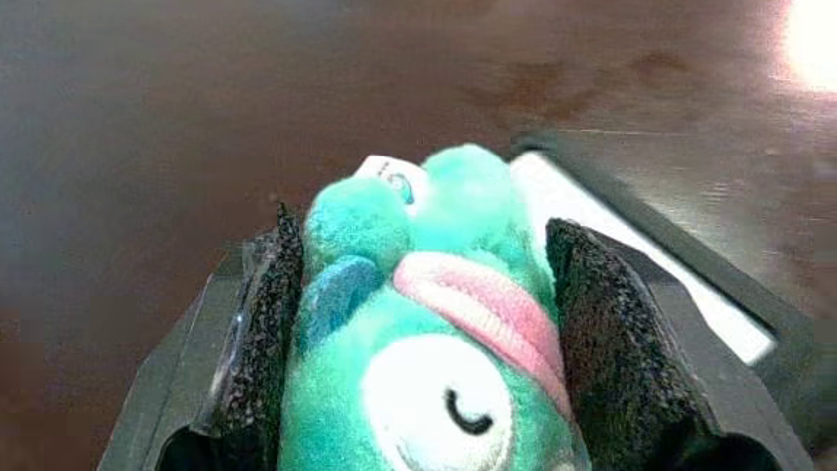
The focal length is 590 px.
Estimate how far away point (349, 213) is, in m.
0.105
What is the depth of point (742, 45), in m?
0.178
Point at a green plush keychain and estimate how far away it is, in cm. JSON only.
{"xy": [426, 413], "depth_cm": 8.1}
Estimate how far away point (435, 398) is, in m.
0.083
